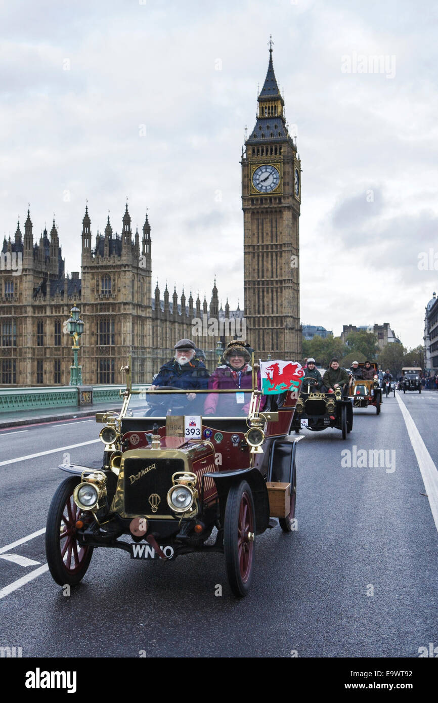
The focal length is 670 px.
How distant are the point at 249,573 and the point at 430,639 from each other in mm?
1388

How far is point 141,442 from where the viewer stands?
19.1ft

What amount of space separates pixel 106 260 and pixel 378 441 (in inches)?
2154

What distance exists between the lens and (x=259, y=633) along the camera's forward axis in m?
4.19

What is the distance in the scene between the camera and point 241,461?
564 cm

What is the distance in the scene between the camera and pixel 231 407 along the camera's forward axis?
231 inches

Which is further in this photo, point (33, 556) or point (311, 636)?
point (33, 556)

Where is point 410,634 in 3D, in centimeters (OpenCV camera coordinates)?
(121, 179, 420)

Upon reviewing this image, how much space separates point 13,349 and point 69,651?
68.9 m

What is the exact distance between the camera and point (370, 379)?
25.1m

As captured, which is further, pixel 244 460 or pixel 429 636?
pixel 244 460

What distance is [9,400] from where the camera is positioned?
78.1 ft

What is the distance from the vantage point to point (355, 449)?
13.2m

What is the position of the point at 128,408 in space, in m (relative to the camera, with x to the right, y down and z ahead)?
(-0.82, 0.52, 6.06)

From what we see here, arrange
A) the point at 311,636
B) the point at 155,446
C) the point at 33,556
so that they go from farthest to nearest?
the point at 33,556 → the point at 155,446 → the point at 311,636

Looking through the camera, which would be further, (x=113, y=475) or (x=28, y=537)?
(x=28, y=537)

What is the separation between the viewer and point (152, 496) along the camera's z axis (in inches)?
189

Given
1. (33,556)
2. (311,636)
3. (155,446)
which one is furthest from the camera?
(33,556)

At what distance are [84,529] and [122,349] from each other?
61.7 m

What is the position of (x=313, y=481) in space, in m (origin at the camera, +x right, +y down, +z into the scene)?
(1.38, 1.89, 9.72)

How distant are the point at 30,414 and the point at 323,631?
67.0ft
